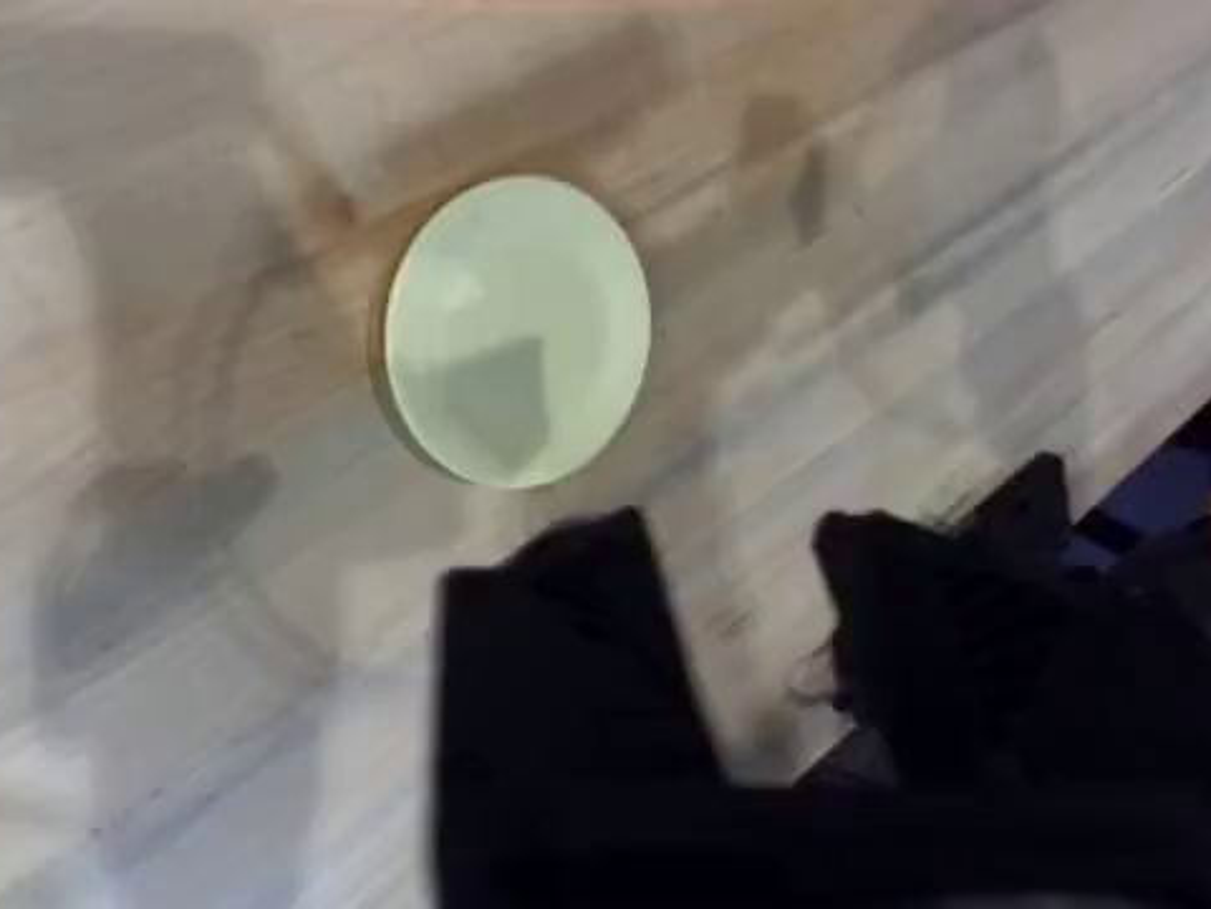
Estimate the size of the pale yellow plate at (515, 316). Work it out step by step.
Real size ≈ 11.7 cm
Edge pixels: (517, 178), (517, 488)
Size in the image = 488 - 178 = 310 px
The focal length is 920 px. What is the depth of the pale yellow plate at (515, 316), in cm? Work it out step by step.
Distance from the camera = focal length × real size / size in the image = 920 × 11.7 / 310 = 34.7 cm
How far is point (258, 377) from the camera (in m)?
0.303
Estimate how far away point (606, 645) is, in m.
0.151
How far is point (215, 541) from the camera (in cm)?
30.7
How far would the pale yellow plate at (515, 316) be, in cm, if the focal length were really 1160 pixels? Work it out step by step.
Distance from the camera = focal length × real size / size in the image = 1160 × 11.7 / 310 = 43.8 cm
